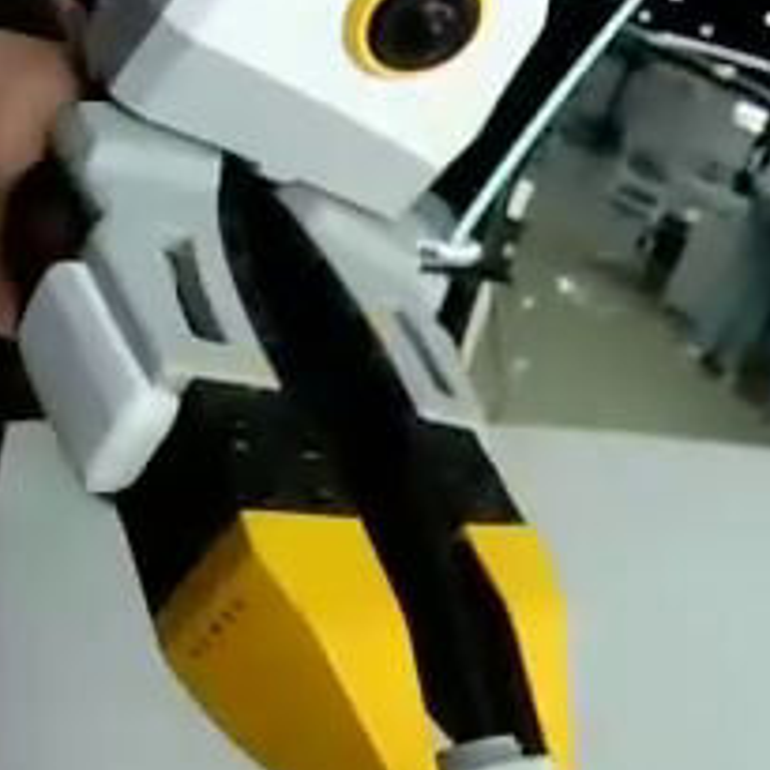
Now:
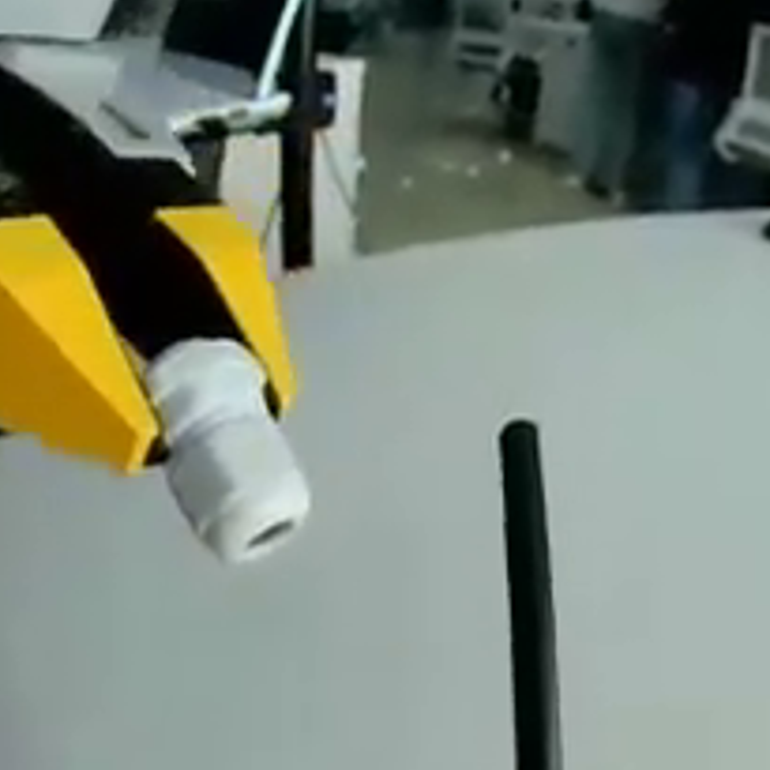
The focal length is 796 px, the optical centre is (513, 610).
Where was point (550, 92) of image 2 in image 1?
[692, 257]
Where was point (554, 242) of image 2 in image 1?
[681, 459]
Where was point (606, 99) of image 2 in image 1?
[745, 283]
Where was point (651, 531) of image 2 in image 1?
out of view
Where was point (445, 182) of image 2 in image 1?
[570, 315]
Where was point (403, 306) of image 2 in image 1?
[529, 494]
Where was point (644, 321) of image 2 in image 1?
[747, 571]
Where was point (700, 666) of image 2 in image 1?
out of view
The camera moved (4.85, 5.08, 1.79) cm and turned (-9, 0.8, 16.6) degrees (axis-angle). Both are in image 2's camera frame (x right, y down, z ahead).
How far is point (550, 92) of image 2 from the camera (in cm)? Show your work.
Same point in image 1: (692, 257)
Lens distortion: too large to triangulate
Depth by eye ≈ 358.8 cm
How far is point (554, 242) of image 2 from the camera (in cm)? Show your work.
Same point in image 1: (681, 459)
Lens distortion: too large to triangulate
Depth by eye ≈ 72.2 cm
